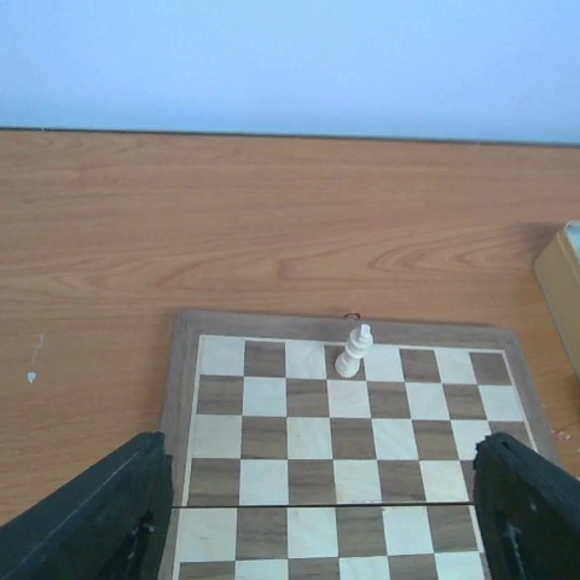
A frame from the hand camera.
Aligning the claw with the board located at column 314, row 474 in the gripper's own frame takes 1 centimeter to the left and 17 centimeters down.
Looking down the gripper's axis, the fingertips are behind the board located at column 314, row 474 by 16 centimeters.
Relative to the end effector, the pawn located at column 360, row 338 falls on the right.
Moving straight along its axis, the tool tip reaches the level of the pawn located at column 360, row 338 after 20 centimeters.
